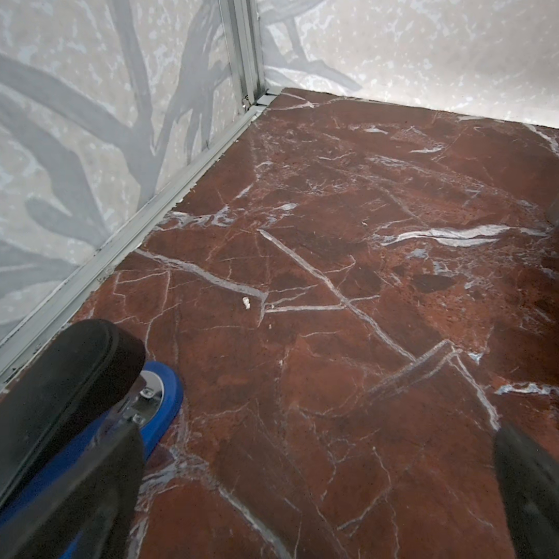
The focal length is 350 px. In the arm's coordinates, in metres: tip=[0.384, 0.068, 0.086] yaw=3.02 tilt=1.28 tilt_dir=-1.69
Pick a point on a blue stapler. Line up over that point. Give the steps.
Blue stapler: pixel (158, 411)
Spot straight below the gripper: (321, 518)
Error right in the image ≈ -0.078 m
Error up in the image ≈ 0.040 m
Image right, in the arm's axes = (cos(yaw), sin(yaw)) = (cos(3.02), sin(3.02)) = (-0.993, 0.121)
Image up, in the arm's axes = (-sin(yaw), cos(yaw)) = (-0.121, -0.993)
Move = error right * image right + error up * image up = -0.078 * (-0.993, 0.121) + 0.040 * (-0.121, -0.993) = (0.073, -0.049) m
Goal = tip + move = (0.384, 0.068) + (0.073, -0.049) = (0.457, 0.019) m
Length of the move = sqrt(0.073^2 + (-0.049)^2) = 0.088 m
Lined up to begin with (within 0.02 m)? 0.088 >= 0.02, so no
